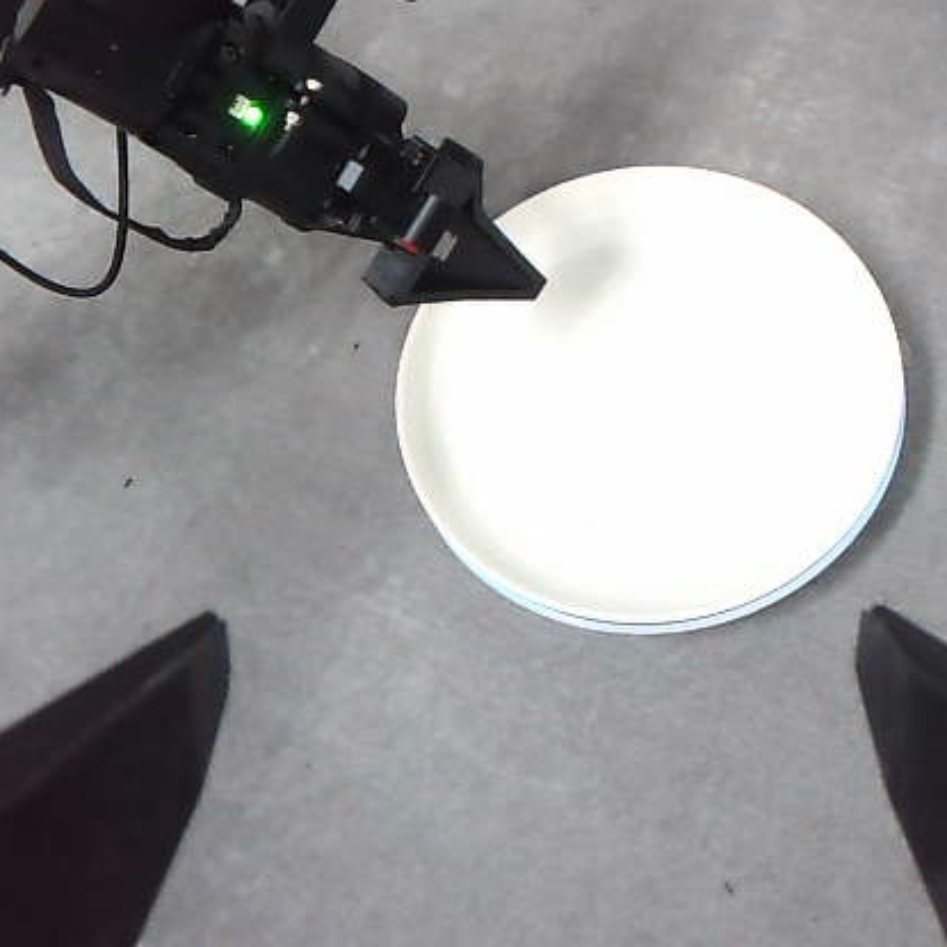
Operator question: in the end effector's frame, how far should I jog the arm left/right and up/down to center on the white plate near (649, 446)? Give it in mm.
Right by 44 mm and down by 103 mm

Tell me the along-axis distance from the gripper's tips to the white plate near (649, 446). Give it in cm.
29.0 cm

